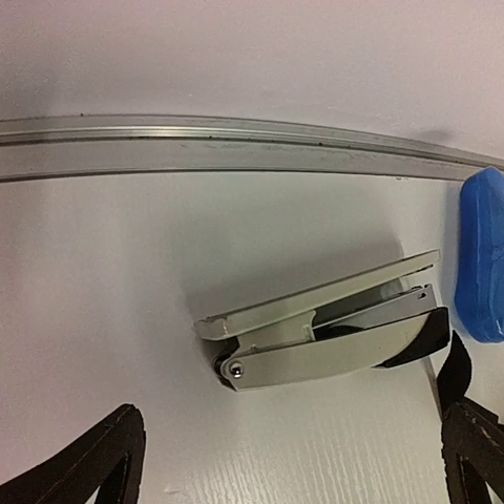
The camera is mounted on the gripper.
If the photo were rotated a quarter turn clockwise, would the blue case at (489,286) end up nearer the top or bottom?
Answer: bottom
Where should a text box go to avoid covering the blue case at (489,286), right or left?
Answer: left
